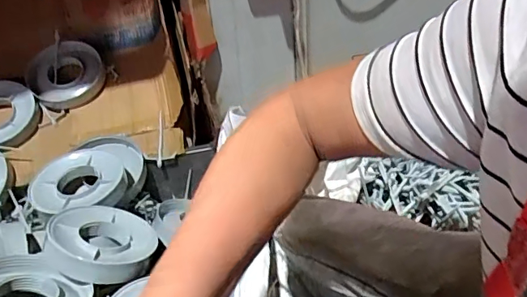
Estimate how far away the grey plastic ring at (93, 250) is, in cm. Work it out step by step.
Edge pixels: (43, 245), (158, 245)
True size ≈ 17.5 cm
Apparent size = 158 − 43 = 115 px
Focal length ≈ 470 px
Distance = focal length × true size ÷ apparent size = 470 × 17.5 ÷ 115 = 71.5 cm
